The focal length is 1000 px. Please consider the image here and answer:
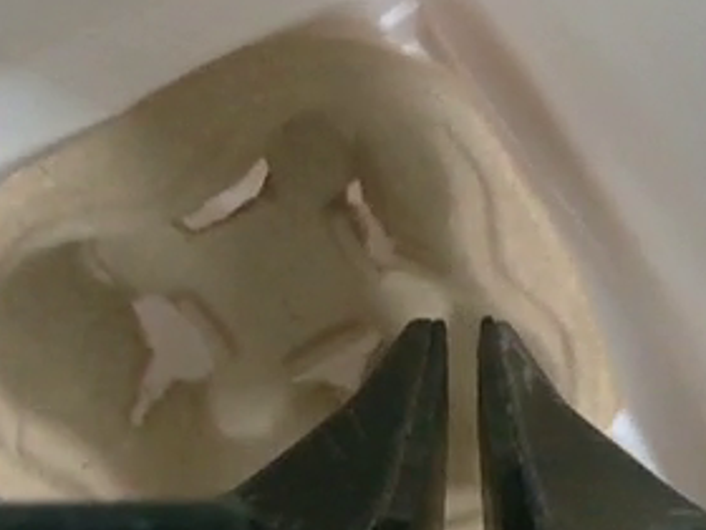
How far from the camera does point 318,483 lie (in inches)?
3.41

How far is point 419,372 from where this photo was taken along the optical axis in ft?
0.40

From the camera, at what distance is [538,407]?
0.10 meters

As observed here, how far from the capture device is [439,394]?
0.11m

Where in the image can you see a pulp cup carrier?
(235,294)

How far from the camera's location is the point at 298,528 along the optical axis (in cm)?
7.7

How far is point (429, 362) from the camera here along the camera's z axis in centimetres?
12.7

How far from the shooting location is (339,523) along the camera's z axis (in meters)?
0.08
